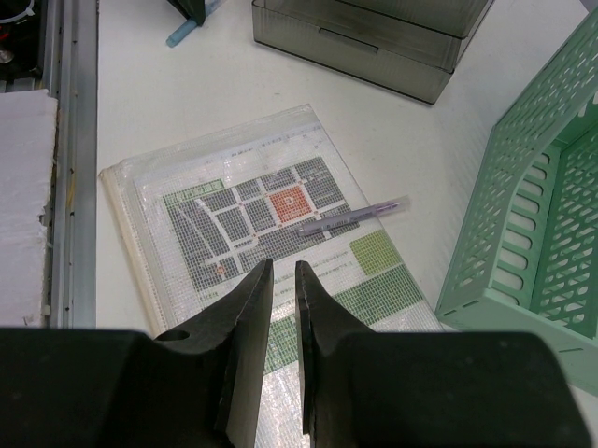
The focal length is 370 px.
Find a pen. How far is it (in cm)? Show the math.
Position in the image: (399, 204)
Endpoints: (298, 232), (410, 201)
Size in pixels = sqrt((410 - 298)^2 + (232 - 201)^2) = 116 px
Actual size: about 12.5 cm
Distance from the camera = focal length * actual size / size in pixels = 370 * 12.5 / 116 = 39.9 cm
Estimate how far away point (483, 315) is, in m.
0.287
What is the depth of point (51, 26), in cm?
45.1
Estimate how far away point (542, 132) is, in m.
0.295
